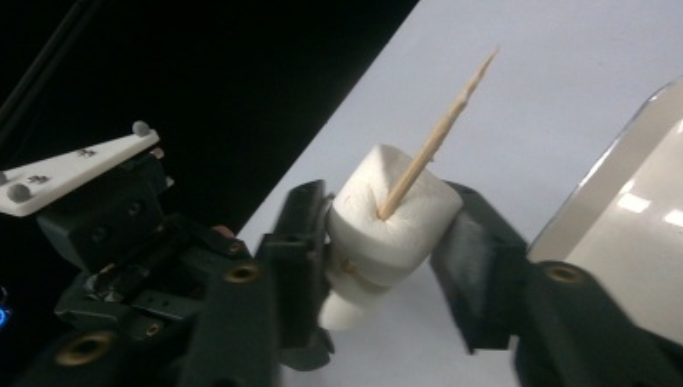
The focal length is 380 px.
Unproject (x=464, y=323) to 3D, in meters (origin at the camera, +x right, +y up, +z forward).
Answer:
(0.029, -0.030, 0.088)

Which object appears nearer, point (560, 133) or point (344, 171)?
point (560, 133)

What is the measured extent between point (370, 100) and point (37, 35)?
82.0cm

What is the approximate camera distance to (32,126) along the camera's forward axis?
843 mm

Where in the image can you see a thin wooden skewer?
(438, 133)

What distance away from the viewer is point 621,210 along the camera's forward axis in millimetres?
179

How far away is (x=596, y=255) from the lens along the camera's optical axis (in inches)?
6.94

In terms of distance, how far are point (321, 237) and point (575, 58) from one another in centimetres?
24.3

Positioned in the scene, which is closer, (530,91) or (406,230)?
(406,230)

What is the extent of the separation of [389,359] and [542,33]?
0.26 meters

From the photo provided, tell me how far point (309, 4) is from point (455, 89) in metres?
0.75

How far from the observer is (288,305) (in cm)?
8.0

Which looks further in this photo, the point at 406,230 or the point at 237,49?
the point at 237,49

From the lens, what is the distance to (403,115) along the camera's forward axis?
0.36m

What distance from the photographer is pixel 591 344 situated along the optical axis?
5.4cm

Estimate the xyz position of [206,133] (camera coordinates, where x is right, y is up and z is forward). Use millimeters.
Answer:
(-345, 154, 968)

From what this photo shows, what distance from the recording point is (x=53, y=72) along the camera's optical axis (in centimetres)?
83.2

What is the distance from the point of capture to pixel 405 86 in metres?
0.39
